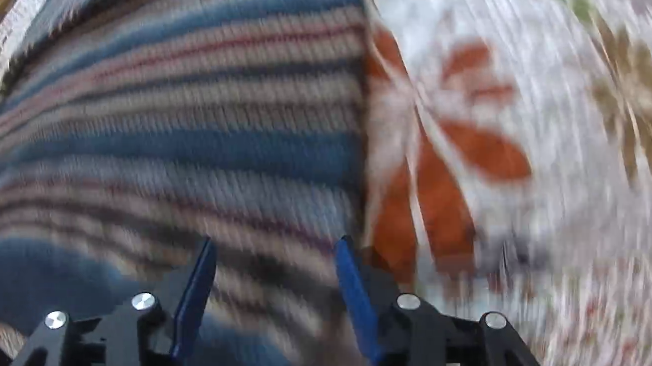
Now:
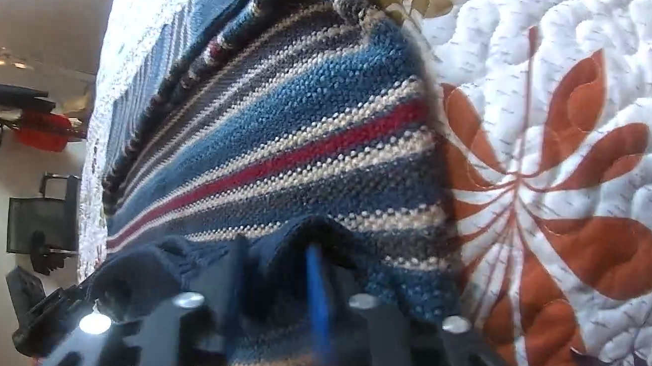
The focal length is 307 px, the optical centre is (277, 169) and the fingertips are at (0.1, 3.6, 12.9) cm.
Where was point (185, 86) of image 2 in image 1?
out of view
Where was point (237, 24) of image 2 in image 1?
out of view
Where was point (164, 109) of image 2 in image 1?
out of view
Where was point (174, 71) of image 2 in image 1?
out of view
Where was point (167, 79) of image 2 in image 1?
out of view
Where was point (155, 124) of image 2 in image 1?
[100, 9]
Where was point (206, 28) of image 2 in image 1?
out of view
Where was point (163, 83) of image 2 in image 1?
out of view
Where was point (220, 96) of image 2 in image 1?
out of view
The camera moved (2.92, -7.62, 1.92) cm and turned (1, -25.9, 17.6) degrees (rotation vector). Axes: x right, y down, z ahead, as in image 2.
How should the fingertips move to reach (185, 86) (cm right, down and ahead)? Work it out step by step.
In image 1: out of view, so can't triangulate
Depth by eye: about 27.3 cm
Right of the camera: about -8.6 cm
Down from the camera: about -7.9 cm
Offset = (right, down, depth) - fingertips = (-8.6, -7.9, 27.3) - (0.1, 3.6, 12.9) = (-8.7, -11.5, 14.4) cm
Between the fingers? no
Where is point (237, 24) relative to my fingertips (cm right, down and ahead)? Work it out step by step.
In image 1: out of view, so can't triangulate
Depth by eye: about 20.4 cm
Right of the camera: about -2.9 cm
Down from the camera: about -10.6 cm
Offset = (right, down, depth) - fingertips = (-2.9, -10.6, 20.4) - (0.1, 3.6, 12.9) = (-3.0, -14.2, 7.5) cm
Between the fingers? no
